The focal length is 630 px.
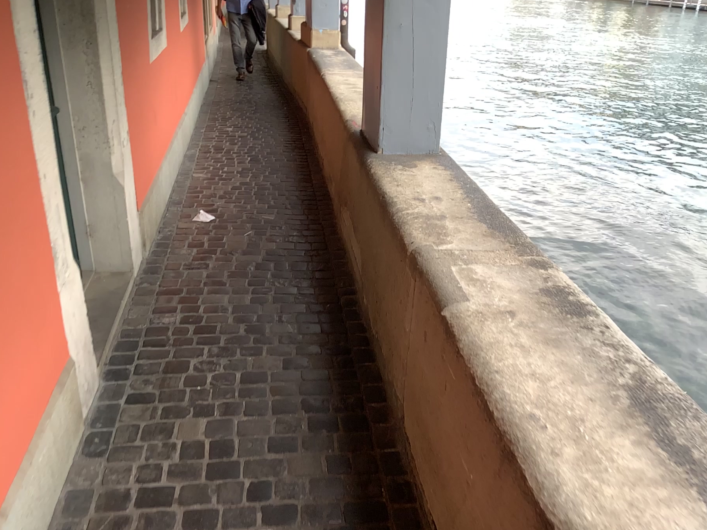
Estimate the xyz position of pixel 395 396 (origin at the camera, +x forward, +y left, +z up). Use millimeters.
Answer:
(2164, -145, -456)

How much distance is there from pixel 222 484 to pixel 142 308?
1175 mm

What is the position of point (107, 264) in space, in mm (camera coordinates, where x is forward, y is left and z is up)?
(2967, 1168, 4)

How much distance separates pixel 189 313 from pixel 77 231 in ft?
1.92

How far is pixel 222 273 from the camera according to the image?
3117mm

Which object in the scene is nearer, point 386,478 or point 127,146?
point 386,478

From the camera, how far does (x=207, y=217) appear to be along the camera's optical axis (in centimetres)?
380

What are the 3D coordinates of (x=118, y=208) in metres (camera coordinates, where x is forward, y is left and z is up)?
(2.88, 1.08, 0.26)

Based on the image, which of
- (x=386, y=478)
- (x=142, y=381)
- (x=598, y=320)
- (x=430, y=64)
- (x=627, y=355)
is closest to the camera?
(x=627, y=355)

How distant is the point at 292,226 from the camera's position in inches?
148

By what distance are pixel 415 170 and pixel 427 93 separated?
42cm

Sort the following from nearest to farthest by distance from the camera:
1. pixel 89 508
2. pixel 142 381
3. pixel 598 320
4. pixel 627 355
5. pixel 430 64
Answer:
1. pixel 627 355
2. pixel 598 320
3. pixel 89 508
4. pixel 142 381
5. pixel 430 64

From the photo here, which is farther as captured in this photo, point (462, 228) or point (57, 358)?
point (462, 228)

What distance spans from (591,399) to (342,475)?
885 mm

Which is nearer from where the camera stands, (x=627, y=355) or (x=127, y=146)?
(x=627, y=355)

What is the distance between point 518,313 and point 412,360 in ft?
1.51

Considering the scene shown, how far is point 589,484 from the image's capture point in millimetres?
1036

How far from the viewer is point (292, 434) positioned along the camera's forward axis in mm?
2034

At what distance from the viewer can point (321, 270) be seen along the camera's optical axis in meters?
3.22

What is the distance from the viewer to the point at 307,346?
2.53 metres

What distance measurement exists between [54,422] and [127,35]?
1.90 meters

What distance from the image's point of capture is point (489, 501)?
1.24 m

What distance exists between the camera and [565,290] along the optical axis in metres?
1.74
